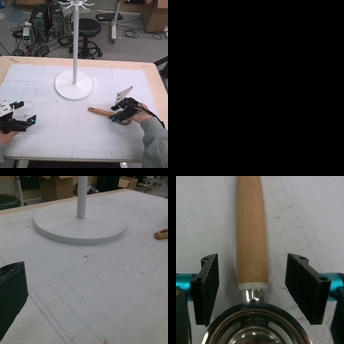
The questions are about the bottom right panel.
What's the camera's distance to the wooden handle located at (251, 235) (metres)?

about 0.109 meters

What's the camera's distance to the spot at pixel (271, 278) (metres)?

about 0.119 meters

What's the camera's distance to the spot at pixel (246, 220) (metres)?

about 0.112 meters

What's the camera's distance to the spot at pixel (263, 334) (metres)?

about 0.102 meters

What's the camera's distance to the spot at pixel (193, 284) (metres)?

about 0.065 meters

What's the camera's distance to the spot at pixel (262, 202) (metres)?

about 0.122 meters

